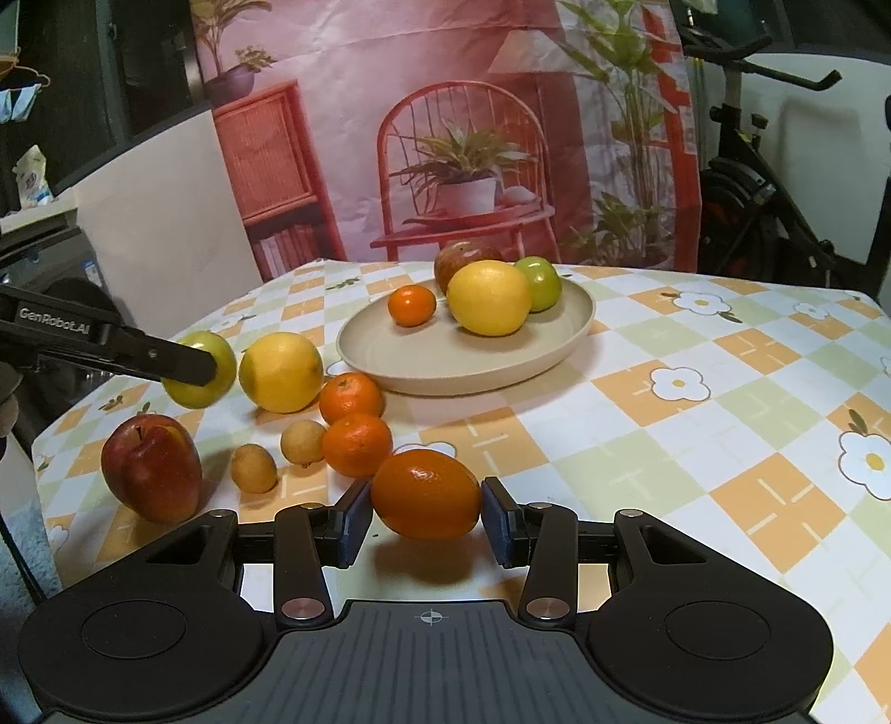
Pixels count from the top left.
From this photo, how wide is the yellow lemon at (490, 295), in centimeters?
6.2 cm
In terms of depth, which comes first from the camera: the red apple at (150, 458) or the beige plate?
the red apple
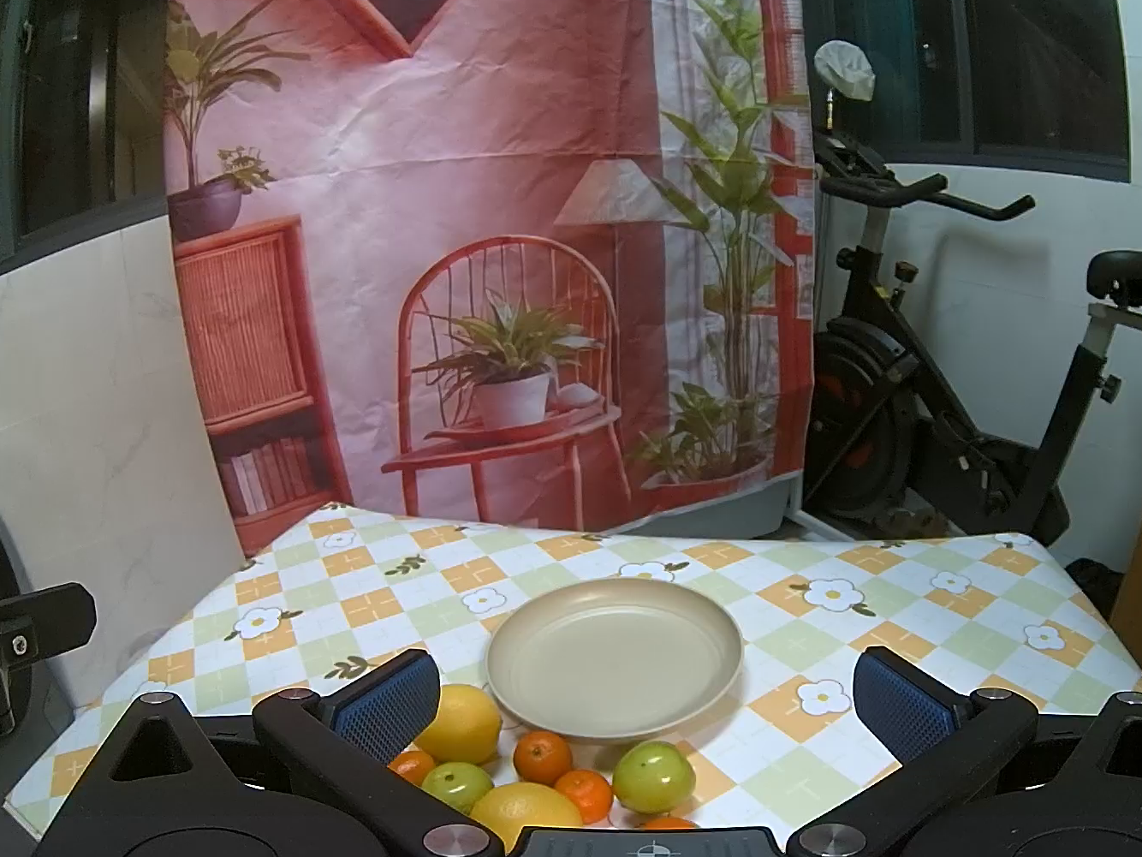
From this photo, how wide is the beige plate, in centimeters?
19.7 cm
In terms of depth, which comes first from the camera: the beige plate or the orange at (587, 788)?
the orange
